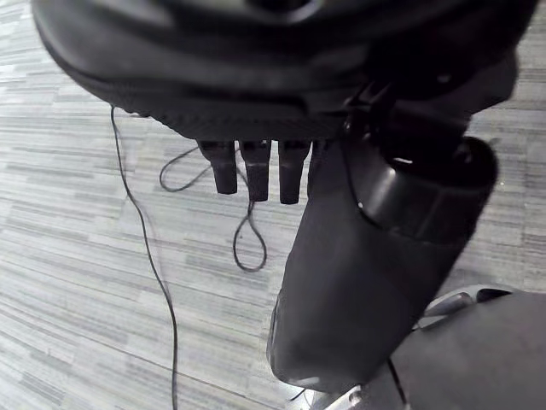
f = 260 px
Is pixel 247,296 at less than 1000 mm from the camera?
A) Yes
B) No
A)

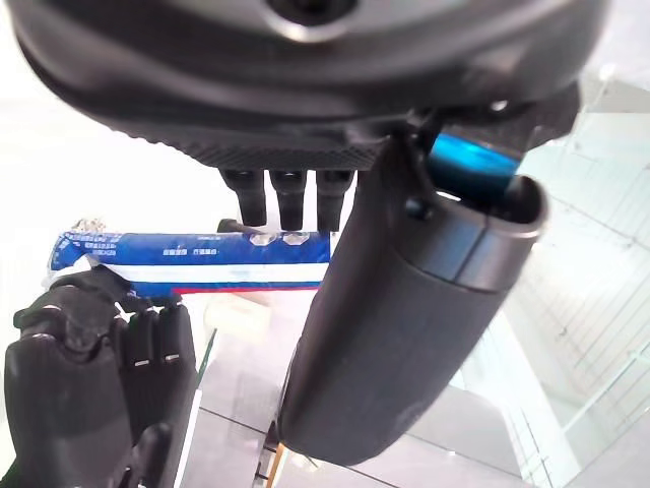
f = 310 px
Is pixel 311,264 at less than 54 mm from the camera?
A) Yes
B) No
B)

